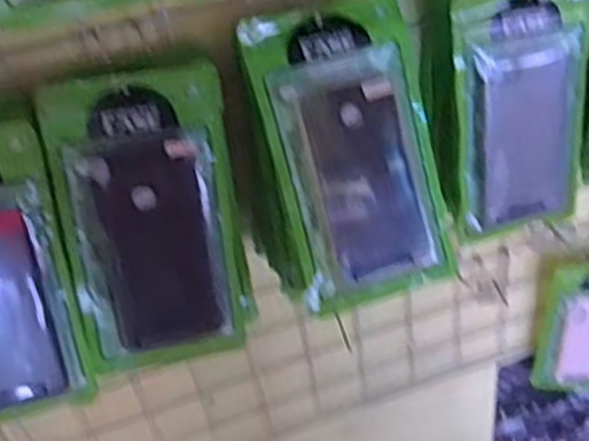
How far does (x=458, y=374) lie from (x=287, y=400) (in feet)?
0.71

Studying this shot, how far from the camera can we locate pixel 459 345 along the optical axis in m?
0.90

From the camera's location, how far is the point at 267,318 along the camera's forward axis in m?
0.77

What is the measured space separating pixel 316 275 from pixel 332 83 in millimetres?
134

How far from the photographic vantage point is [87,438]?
2.592ft

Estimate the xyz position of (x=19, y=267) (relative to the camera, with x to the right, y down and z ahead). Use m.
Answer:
(-0.185, 0.032, 0.542)

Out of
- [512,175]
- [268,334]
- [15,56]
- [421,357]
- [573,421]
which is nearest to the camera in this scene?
[15,56]

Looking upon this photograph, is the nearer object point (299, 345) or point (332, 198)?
point (332, 198)

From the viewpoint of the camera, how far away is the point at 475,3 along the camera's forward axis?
1.863ft

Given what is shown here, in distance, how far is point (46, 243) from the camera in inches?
21.38

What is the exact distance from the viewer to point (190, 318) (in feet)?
1.94

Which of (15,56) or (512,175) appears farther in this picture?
(512,175)

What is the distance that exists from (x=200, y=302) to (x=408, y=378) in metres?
0.40

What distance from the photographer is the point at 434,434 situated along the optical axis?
1022 millimetres

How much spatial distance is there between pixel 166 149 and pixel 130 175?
31 millimetres

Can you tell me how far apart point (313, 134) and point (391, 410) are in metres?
0.52

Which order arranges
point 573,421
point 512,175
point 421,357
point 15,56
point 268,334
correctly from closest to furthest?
point 15,56
point 512,175
point 268,334
point 421,357
point 573,421

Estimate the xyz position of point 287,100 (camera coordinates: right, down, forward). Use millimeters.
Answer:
(-5, -81, 535)

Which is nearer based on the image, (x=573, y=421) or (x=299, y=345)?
(x=299, y=345)

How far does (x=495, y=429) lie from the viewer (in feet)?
3.38

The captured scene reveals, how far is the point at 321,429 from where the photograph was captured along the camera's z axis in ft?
3.10

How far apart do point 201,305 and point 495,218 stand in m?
0.25

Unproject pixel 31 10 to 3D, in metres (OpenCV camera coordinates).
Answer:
(-0.137, -0.110, 0.420)
